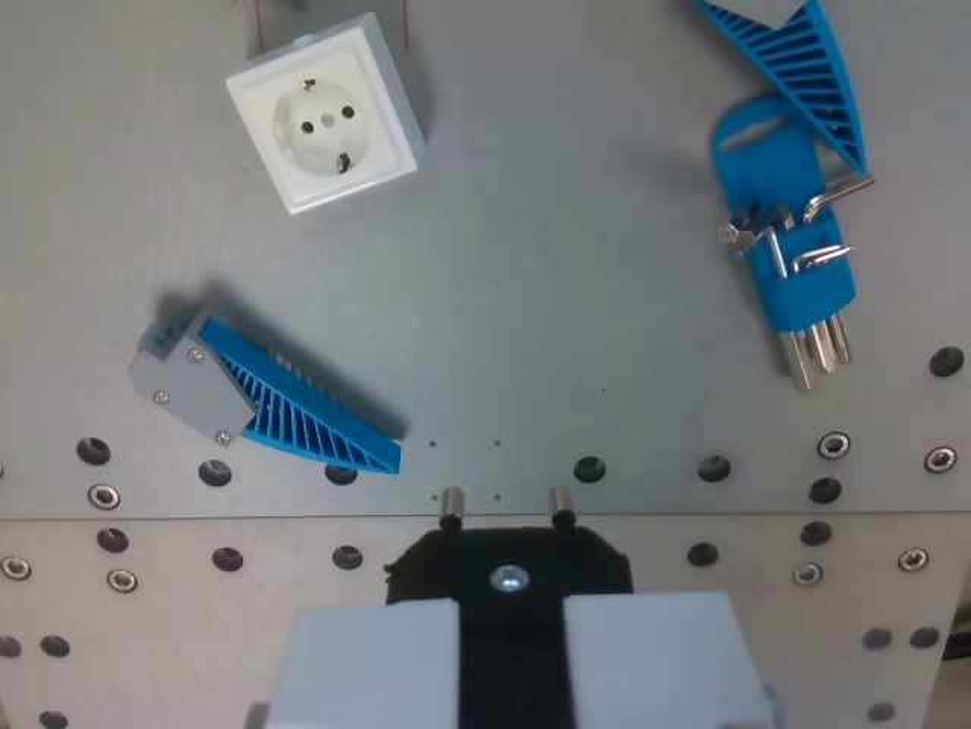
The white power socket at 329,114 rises 5.1 cm from the table.
